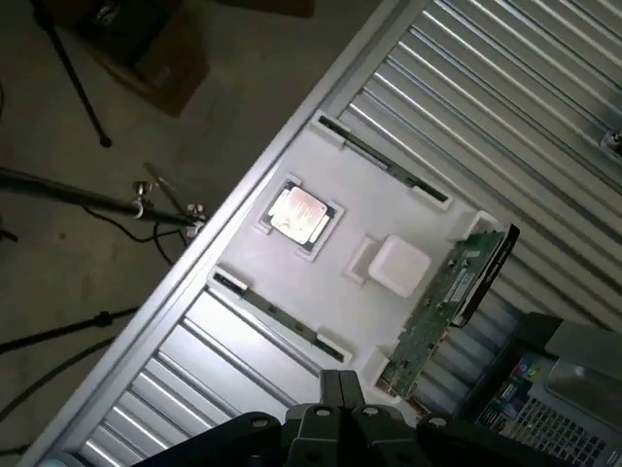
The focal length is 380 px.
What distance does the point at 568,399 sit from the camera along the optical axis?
0.272 m

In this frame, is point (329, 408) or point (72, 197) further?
point (72, 197)

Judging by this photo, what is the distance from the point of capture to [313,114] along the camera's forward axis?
1.239ft

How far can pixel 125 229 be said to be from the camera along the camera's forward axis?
3.905 feet

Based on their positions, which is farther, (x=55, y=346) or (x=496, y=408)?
(x=55, y=346)

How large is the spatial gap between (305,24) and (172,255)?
34.01 inches

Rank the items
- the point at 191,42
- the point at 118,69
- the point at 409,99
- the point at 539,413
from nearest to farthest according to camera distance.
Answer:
the point at 539,413, the point at 409,99, the point at 118,69, the point at 191,42

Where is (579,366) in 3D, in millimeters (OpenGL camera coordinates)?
(193, -92, -271)

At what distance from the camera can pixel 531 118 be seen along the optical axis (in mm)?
373

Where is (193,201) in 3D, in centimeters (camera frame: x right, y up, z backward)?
(-36.6, 11.3, -120.2)

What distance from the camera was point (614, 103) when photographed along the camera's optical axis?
0.371 metres

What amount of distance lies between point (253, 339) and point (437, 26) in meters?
0.357

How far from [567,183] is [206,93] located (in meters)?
1.125

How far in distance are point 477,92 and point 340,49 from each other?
0.990 m

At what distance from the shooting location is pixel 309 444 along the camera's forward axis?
3.48 inches

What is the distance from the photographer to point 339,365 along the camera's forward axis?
352mm

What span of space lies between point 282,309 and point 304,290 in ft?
0.090

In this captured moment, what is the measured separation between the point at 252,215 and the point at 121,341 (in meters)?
0.171

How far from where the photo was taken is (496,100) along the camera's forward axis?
374 millimetres

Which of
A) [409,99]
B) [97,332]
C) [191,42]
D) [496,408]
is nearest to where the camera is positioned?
[496,408]

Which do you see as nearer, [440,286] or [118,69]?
[440,286]

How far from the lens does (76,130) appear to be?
4.034ft

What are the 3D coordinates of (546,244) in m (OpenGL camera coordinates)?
(0.230, -0.007, -0.368)
